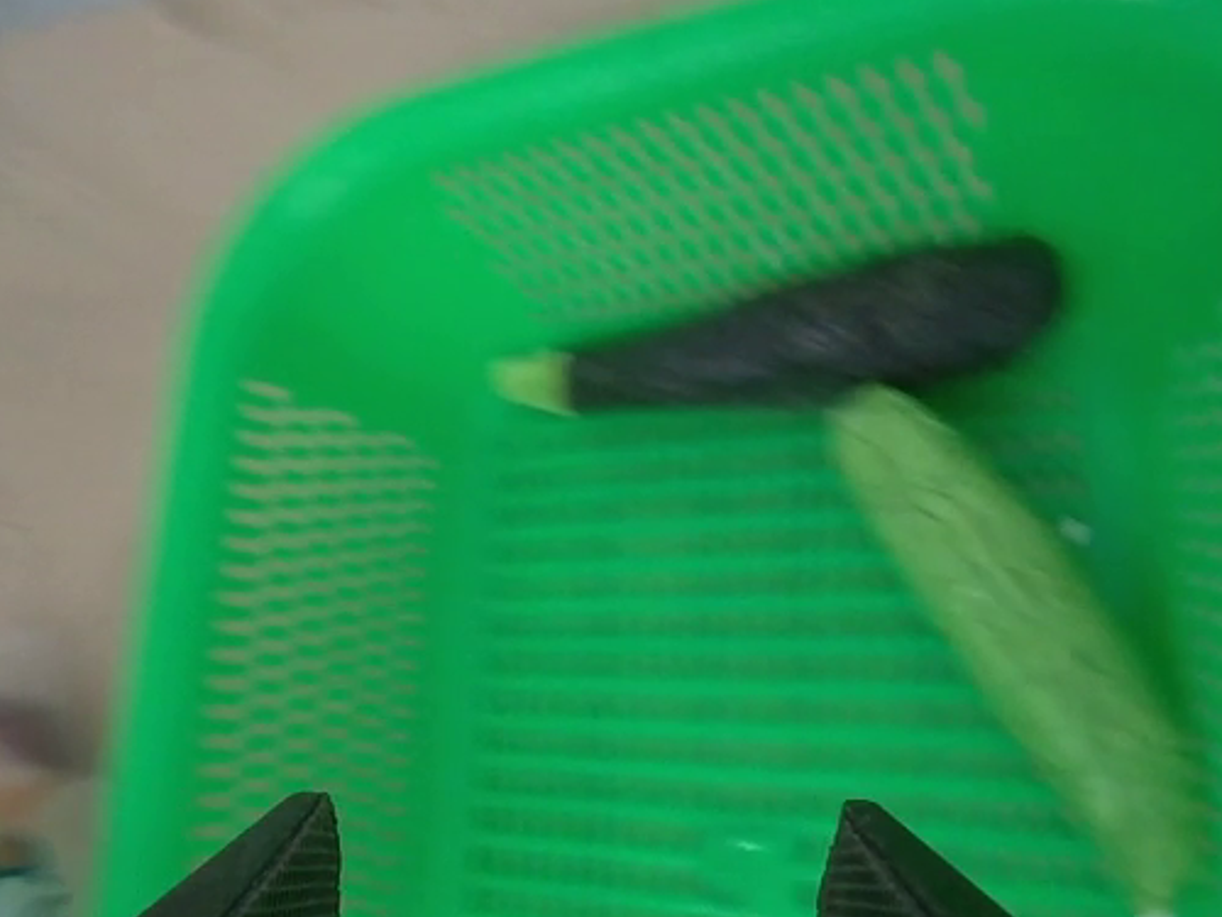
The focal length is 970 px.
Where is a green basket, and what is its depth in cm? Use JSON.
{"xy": [590, 663], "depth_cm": 28.6}
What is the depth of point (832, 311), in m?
0.243
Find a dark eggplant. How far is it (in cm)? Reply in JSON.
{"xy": [915, 319], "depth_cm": 23.3}
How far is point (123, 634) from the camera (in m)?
0.379
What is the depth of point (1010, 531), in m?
0.216
